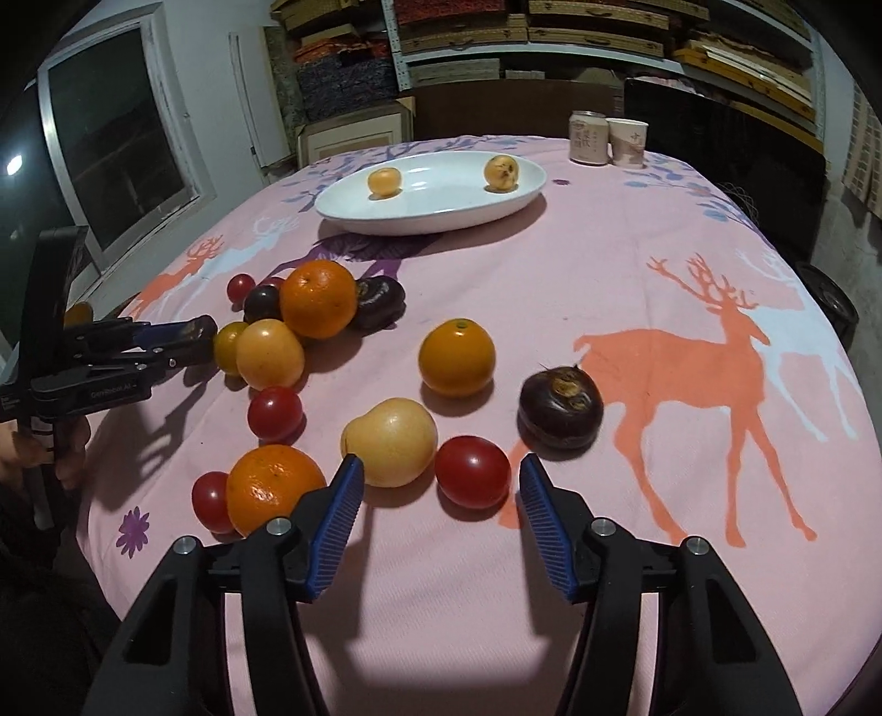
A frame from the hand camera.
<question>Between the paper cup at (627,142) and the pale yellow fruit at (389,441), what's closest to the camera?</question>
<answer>The pale yellow fruit sits closer.</answer>
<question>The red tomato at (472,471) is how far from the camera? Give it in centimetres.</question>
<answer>About 12.1 cm from the camera.</answer>
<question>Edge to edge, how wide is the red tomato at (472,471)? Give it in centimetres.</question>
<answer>Approximately 2.9 cm.</answer>
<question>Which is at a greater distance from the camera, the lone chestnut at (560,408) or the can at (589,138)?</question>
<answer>the can</answer>
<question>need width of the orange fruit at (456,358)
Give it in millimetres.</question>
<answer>About 37 mm, judging by the image.</answer>
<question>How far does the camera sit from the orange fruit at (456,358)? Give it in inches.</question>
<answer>5.9 in or so.</answer>
